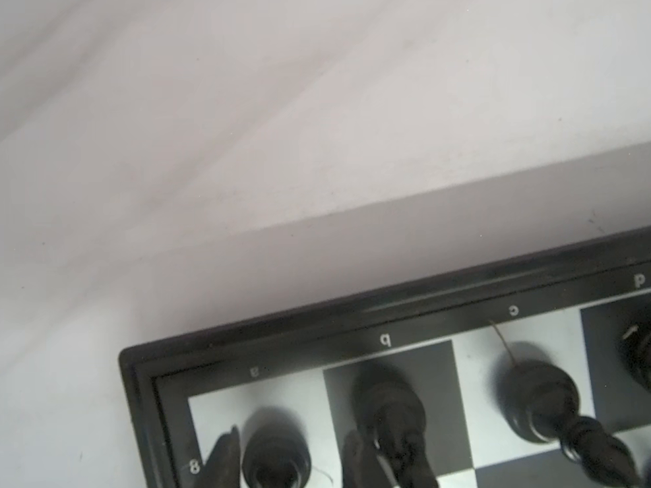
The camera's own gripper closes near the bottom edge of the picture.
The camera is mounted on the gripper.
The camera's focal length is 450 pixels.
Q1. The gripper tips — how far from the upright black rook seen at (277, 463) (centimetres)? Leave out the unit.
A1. 1.8

